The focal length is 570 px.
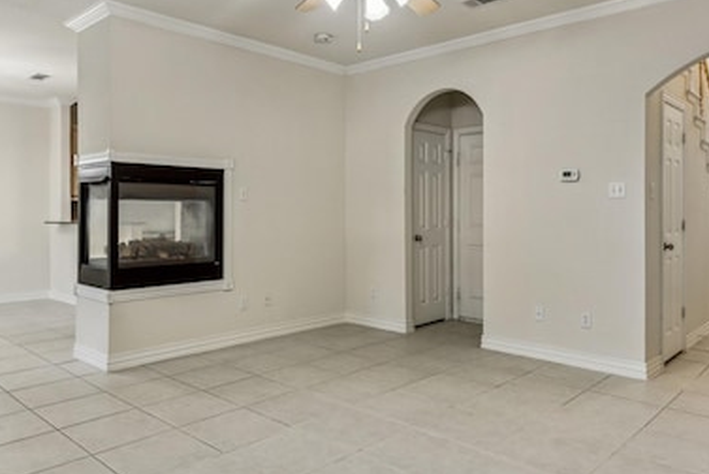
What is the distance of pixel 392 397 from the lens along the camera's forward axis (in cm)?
375

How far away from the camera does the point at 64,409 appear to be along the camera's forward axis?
3.45 m

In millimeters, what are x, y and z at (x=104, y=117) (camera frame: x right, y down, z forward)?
(-1930, -922, 4224)

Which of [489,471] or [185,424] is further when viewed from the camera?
[185,424]

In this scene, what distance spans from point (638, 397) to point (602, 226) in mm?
1250

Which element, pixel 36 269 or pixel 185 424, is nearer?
pixel 185 424

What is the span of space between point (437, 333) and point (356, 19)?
3042 mm

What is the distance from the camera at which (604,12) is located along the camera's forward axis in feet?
14.0

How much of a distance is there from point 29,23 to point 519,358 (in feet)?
16.0

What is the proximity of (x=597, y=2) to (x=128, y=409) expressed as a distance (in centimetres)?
429

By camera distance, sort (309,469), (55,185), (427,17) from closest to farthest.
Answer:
(309,469) → (427,17) → (55,185)

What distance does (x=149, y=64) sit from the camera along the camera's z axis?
14.3 feet

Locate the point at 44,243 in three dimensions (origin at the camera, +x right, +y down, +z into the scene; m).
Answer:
(-4.33, 0.09, 7.68)

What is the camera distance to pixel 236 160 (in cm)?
506

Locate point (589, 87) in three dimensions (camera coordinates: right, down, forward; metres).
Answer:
(1.79, -1.15, 4.39)

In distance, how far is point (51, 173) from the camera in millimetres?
7629

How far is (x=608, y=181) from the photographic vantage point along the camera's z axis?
4353 mm

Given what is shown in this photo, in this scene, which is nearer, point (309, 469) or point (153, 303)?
point (309, 469)

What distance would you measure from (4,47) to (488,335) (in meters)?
5.20

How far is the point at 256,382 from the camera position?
158 inches

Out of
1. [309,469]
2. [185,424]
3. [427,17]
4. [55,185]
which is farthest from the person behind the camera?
[55,185]

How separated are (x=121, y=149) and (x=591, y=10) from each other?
3731 millimetres

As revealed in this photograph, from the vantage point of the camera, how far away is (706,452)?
119 inches
